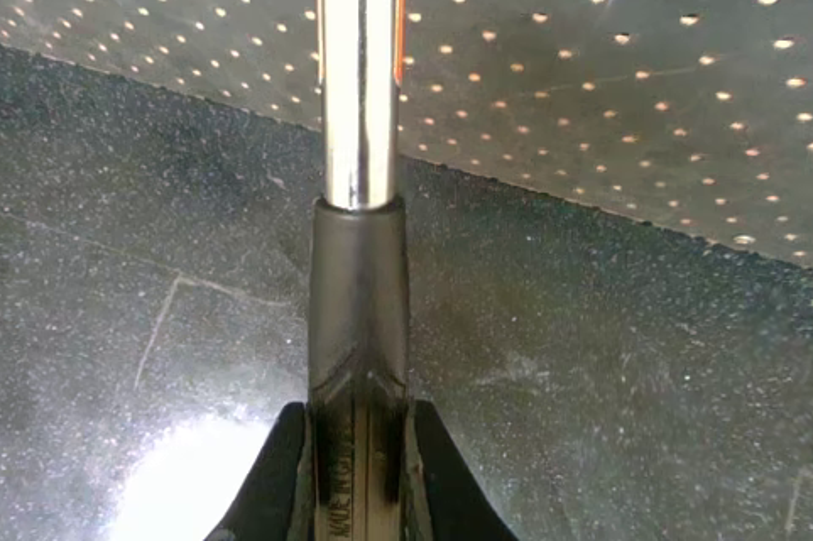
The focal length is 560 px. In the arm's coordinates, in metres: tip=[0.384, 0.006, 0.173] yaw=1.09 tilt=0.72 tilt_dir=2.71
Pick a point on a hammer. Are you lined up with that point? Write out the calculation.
Hammer: at (359, 273)
Going straight down, the gripper lands at: (357, 411)
Offset right in the picture ≈ 0.002 m
Offset up in the picture ≈ 0.020 m
Picture right, in the arm's axes = (cos(yaw), sin(yaw)) = (cos(1.09), sin(1.09)) = (0.462, 0.887)
Picture up, in the arm's axes = (-sin(yaw), cos(yaw)) = (-0.887, 0.462)
Move = offset right × picture right + offset up × picture up = 0.002 × (0.462, 0.887) + 0.020 × (-0.887, 0.462) = (-0.017, 0.011) m
Target = tip + move = (0.384, 0.006) + (-0.017, 0.011) = (0.367, 0.017) m
Distance to move = √((-0.017)² + 0.011²) = 0.02025 m
Lined up (within 0.02 m)? 0.02025 ≥ 0.02, so no
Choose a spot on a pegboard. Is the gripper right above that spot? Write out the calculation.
Pegboard: at (663, 102)
Going straight down, the gripper lands at: (357, 411)
Offset right in the picture ≈ 0.098 m
Offset up in the picture ≈ 0.097 m
Picture right, in the arm's axes = (cos(yaw), sin(yaw)) = (cos(1.09), sin(1.09)) = (0.462, 0.887)
Picture up, in the arm's axes = (-sin(yaw), cos(yaw)) = (-0.887, 0.462)
Move = offset right × picture right + offset up × picture up = 0.098 × (0.462, 0.887) + 0.097 × (-0.887, 0.462) = (-0.041, 0.132) m
Target = tip + move = (0.384, 0.006) + (-0.041, 0.132) = (0.343, 0.138) m
Distance to move = √((-0.041)² + 0.132²) = 0.138 m
Lined up (within 0.02 m)? 0.138 ≥ 0.02, so no
